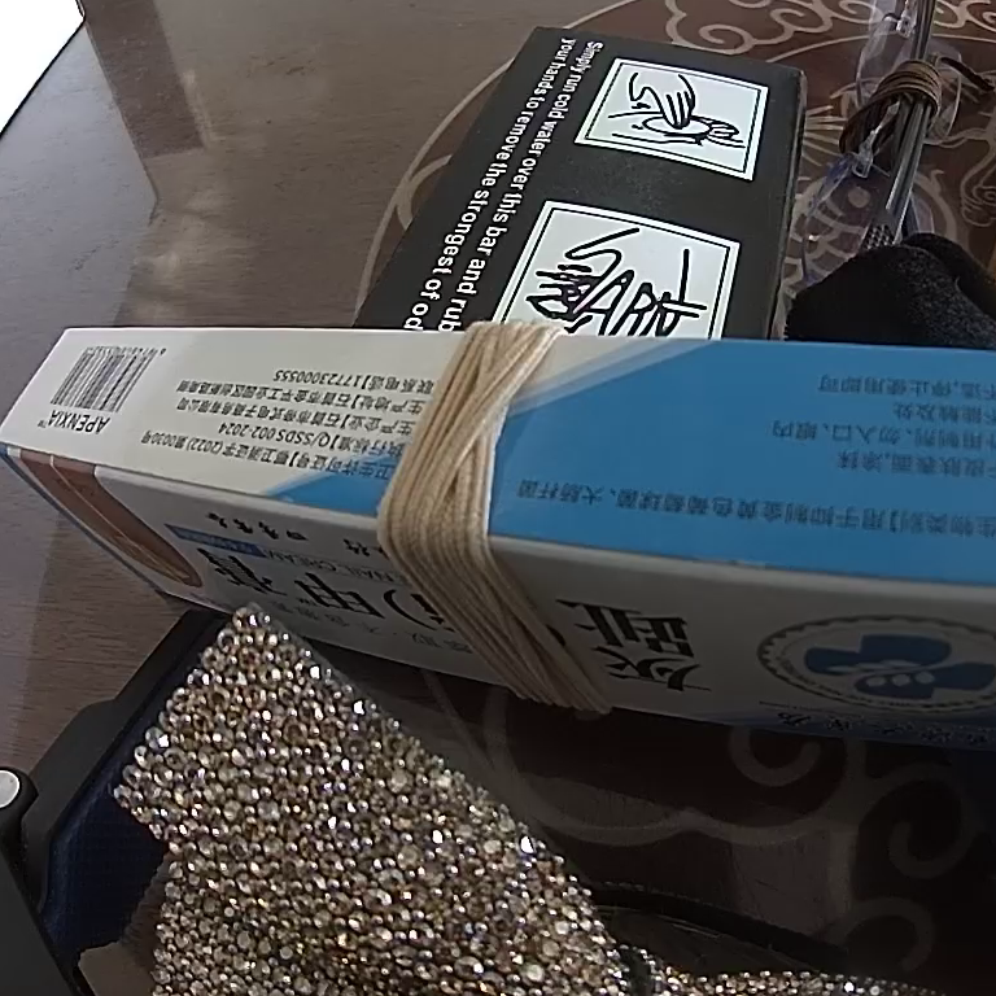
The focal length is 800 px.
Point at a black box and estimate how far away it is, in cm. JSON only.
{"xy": [599, 179], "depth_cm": 12.5}
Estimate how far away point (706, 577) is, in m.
0.063
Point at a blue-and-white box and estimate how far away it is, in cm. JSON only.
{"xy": [729, 489], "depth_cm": 6.6}
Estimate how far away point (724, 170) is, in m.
0.128
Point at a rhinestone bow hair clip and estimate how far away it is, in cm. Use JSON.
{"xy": [367, 907], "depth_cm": 5.8}
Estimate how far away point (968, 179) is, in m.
0.182
